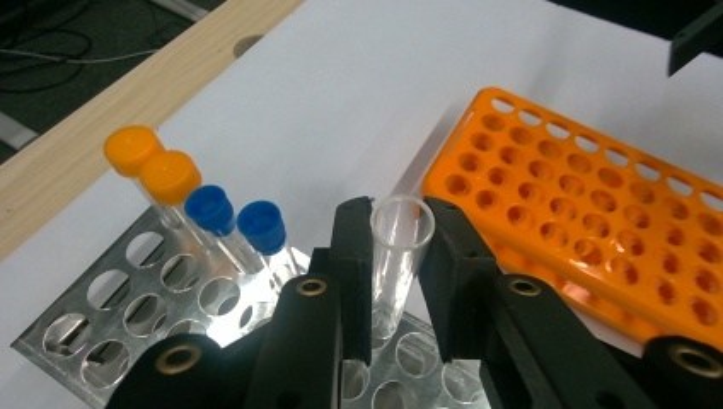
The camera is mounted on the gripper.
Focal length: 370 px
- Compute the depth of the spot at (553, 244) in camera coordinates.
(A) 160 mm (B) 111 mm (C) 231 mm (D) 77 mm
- (C) 231 mm
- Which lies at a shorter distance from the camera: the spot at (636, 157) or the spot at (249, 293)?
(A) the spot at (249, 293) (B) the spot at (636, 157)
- (A) the spot at (249, 293)
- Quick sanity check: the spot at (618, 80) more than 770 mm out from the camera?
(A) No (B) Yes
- (A) No
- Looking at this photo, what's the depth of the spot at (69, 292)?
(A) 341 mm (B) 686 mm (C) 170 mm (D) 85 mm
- (C) 170 mm
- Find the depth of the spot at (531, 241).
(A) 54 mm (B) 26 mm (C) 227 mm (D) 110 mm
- (C) 227 mm
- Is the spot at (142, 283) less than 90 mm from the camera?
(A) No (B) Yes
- (A) No
